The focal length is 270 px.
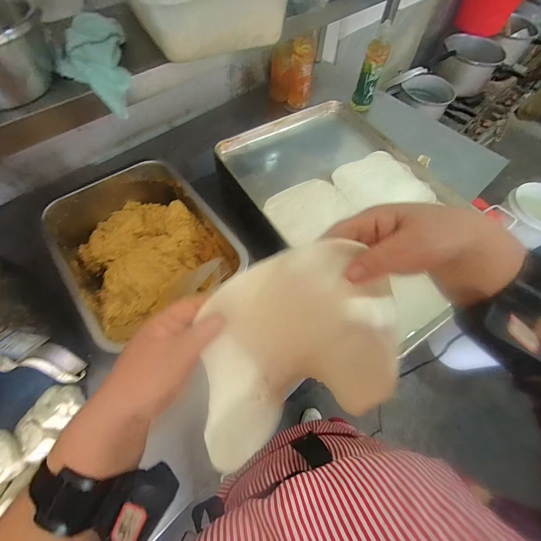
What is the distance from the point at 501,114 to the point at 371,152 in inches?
69.68

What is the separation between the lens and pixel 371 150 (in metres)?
0.72

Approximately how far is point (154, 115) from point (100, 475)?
0.90 meters

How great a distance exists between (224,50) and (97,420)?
57.1 centimetres

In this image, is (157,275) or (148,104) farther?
(148,104)

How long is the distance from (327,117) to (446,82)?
1142 millimetres

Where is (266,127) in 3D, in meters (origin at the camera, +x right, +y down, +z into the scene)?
(-0.011, -0.366, 0.697)

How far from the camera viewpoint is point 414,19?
143.5 cm

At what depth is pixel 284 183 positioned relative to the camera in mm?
672

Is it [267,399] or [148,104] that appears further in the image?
[148,104]

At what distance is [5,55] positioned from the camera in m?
0.38

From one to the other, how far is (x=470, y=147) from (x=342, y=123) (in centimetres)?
39.8

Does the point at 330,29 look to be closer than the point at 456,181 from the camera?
No

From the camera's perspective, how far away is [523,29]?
5.096ft

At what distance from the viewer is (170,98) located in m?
0.81

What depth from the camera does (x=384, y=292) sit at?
22.3cm

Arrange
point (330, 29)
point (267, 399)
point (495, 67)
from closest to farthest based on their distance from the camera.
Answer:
point (267, 399), point (330, 29), point (495, 67)

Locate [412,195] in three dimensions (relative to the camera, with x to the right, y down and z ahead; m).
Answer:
(0.324, -0.170, 0.622)

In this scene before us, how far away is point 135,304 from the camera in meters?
0.47

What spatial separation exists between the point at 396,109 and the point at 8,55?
99.9 cm

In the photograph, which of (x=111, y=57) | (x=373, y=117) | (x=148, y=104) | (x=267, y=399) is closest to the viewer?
(x=267, y=399)

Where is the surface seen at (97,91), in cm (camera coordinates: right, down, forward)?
(-27.4, -28.4, 43.3)

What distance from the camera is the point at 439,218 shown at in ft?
0.65
